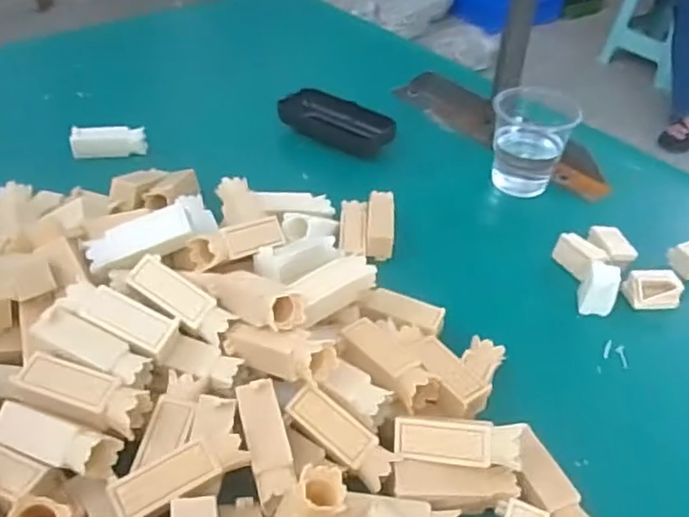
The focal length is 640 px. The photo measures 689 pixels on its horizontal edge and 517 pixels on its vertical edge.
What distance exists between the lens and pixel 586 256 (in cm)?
46.1

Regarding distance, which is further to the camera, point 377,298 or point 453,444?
point 377,298

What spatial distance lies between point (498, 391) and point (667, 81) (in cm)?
225.3

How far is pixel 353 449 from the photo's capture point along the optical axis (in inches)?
12.65

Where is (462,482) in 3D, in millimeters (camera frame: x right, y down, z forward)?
(58, 110, 317)

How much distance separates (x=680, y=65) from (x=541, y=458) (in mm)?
2221

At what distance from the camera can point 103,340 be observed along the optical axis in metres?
0.33

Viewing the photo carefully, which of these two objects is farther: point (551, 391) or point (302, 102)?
point (302, 102)

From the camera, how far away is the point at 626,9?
8.001 ft

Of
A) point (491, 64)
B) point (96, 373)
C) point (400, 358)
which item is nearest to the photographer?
point (96, 373)

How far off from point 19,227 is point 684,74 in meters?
2.27

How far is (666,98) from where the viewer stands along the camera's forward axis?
7.619 ft

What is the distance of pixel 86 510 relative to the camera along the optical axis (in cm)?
30.2

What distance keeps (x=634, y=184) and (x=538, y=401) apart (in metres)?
0.26

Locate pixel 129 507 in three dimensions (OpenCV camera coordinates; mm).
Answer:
(-93, 108, 279)

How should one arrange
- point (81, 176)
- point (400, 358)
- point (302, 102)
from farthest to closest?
point (81, 176) > point (302, 102) > point (400, 358)

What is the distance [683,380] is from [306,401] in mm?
242

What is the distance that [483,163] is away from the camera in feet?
1.92

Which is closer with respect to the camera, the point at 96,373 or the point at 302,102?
the point at 96,373

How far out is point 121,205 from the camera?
1.512 ft

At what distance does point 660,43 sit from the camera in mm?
2348

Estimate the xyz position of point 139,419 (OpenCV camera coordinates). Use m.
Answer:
(-0.102, 0.080, 0.319)

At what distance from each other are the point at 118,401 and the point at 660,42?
100.18 inches
